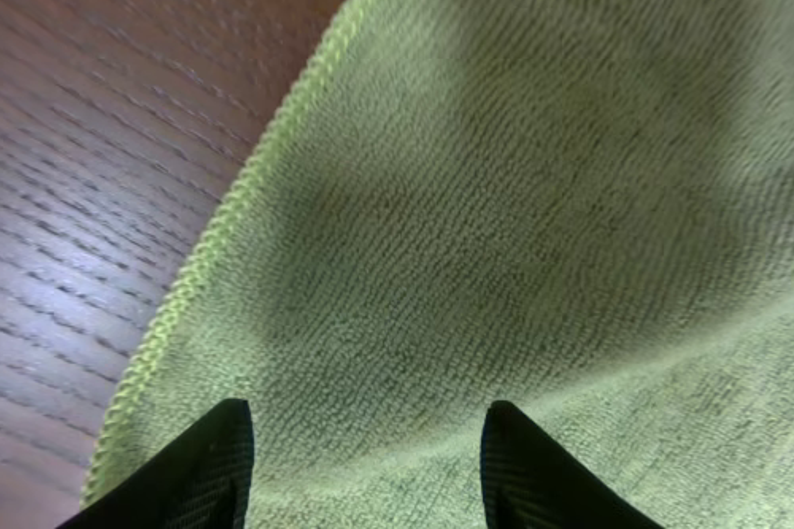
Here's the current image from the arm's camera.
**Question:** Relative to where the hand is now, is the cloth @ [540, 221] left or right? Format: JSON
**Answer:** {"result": "right"}

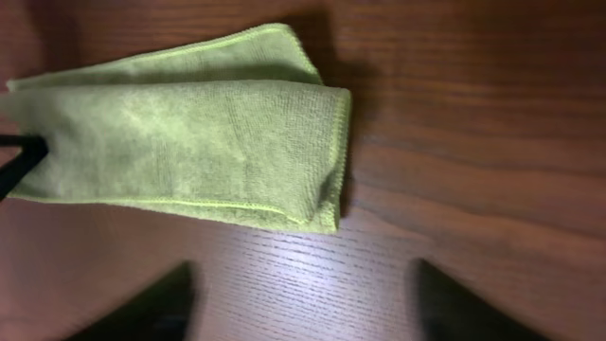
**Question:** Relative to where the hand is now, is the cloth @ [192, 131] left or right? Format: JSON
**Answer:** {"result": "left"}

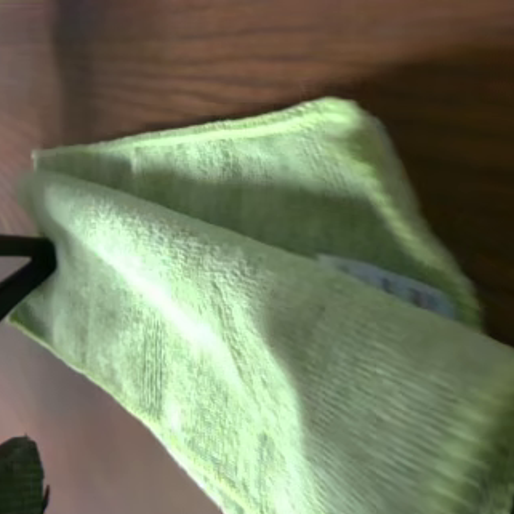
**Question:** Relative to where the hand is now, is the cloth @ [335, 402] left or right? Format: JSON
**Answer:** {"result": "right"}

